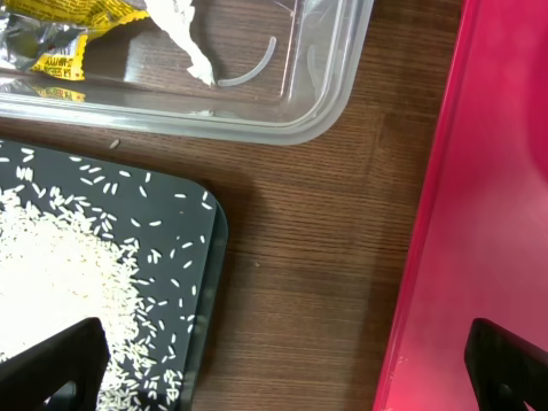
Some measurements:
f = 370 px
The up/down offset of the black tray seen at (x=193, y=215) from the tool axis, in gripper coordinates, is 3 cm down.
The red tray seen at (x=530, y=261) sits 22 cm from the gripper's fingertips.
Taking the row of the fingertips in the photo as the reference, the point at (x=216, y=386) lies below it.
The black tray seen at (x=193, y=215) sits 13 cm from the gripper's fingertips.
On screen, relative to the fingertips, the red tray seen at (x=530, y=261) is higher.
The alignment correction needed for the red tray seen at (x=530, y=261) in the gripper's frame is 16 cm right and 7 cm down.
